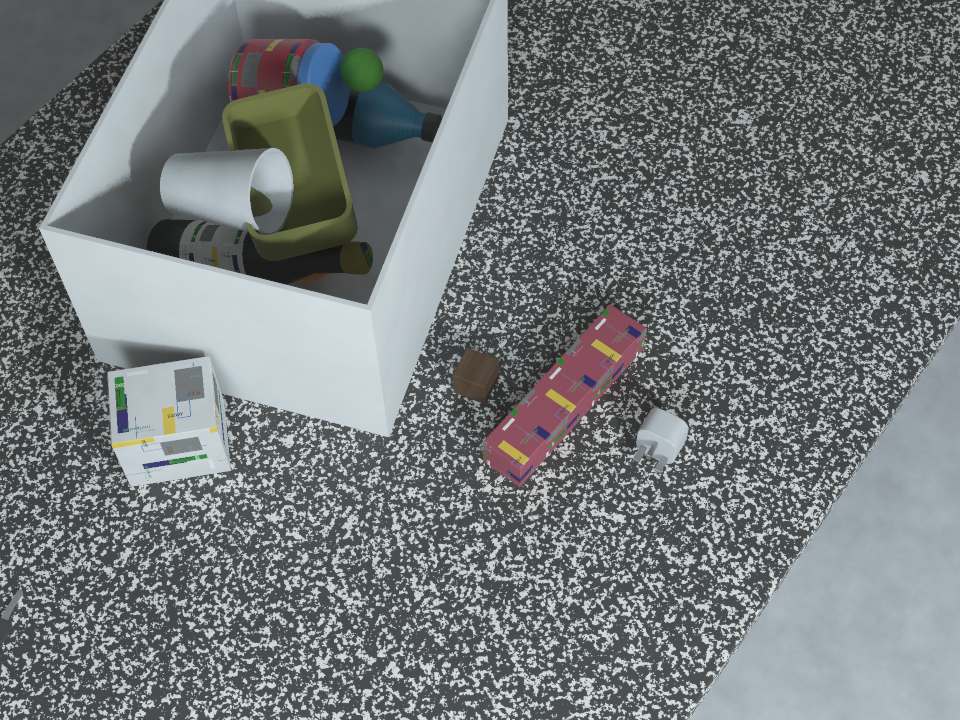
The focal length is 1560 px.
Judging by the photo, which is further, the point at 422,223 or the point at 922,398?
the point at 922,398

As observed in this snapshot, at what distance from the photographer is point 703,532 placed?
141.7cm

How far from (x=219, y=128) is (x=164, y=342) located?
320mm

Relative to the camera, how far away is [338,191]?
1444 millimetres

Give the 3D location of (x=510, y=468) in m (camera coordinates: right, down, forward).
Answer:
(0.028, 0.099, 1.425)

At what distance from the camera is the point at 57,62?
8.384ft

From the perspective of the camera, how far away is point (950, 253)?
157.0 centimetres

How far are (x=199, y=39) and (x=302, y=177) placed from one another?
0.728 ft

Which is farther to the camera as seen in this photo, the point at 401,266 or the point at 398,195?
the point at 398,195

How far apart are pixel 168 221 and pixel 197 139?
0.451 feet

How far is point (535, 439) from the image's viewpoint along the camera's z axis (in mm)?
1425

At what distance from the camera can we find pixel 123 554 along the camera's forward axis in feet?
4.645

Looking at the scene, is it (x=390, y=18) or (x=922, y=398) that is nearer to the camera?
(x=390, y=18)

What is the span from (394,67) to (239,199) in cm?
34.0

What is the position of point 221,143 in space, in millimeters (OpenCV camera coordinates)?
(-274, -230, 1656)

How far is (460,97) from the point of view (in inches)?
55.79

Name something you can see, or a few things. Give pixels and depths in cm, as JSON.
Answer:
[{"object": "block", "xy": [476, 376], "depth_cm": 146.7}, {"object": "plug", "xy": [661, 437], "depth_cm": 141.8}]

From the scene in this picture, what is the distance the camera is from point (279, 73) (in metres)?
1.507
